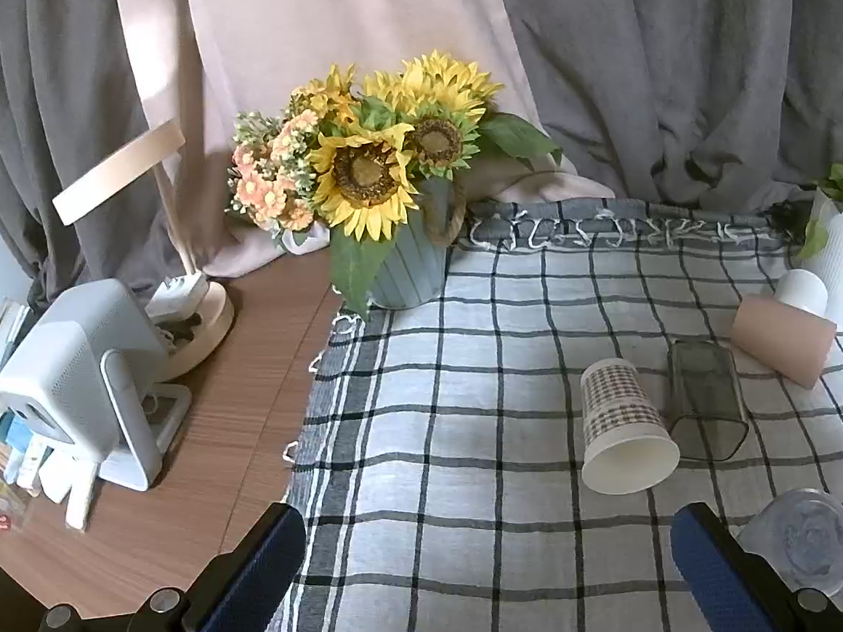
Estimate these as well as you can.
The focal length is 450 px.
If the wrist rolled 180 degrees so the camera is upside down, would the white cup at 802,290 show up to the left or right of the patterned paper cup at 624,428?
left
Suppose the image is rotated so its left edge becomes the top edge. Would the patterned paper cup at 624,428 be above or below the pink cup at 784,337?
above
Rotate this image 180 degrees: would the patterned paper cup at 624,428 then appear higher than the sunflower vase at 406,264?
yes
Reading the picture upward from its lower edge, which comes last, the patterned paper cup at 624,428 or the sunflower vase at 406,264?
the sunflower vase
